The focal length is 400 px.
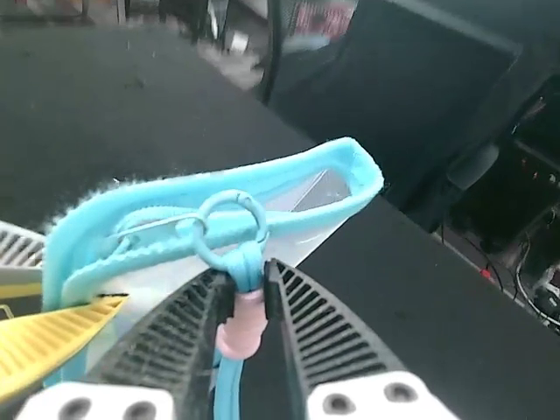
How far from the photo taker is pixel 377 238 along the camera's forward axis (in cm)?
42.0

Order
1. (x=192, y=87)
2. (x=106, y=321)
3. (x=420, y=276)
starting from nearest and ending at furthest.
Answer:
(x=106, y=321), (x=420, y=276), (x=192, y=87)

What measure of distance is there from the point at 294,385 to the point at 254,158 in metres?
0.387

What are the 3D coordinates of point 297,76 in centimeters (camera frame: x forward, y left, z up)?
(73.5, -4.0, 24.1)

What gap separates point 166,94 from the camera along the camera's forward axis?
0.497m

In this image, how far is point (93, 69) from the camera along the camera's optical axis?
0.496 m

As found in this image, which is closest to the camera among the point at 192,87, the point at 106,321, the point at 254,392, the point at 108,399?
the point at 108,399

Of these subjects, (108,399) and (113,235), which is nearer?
(108,399)

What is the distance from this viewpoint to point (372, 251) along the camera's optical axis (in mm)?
405

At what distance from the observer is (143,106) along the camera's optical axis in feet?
1.544

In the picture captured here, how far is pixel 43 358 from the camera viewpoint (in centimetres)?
12.2

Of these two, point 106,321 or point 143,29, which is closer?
point 106,321

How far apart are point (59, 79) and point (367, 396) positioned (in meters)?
0.511

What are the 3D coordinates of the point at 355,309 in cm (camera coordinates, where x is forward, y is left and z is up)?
(35.5, -7.2, -9.2)

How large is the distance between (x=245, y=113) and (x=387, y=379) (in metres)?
0.465

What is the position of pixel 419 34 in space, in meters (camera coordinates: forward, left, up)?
(0.624, -0.226, 0.269)

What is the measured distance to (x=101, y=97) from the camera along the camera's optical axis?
0.462 meters

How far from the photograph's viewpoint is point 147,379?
0.259 feet

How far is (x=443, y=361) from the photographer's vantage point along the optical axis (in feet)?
1.119

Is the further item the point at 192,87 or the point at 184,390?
the point at 192,87

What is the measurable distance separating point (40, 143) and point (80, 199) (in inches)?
3.35

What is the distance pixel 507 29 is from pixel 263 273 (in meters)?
0.632

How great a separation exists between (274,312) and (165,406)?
46 millimetres
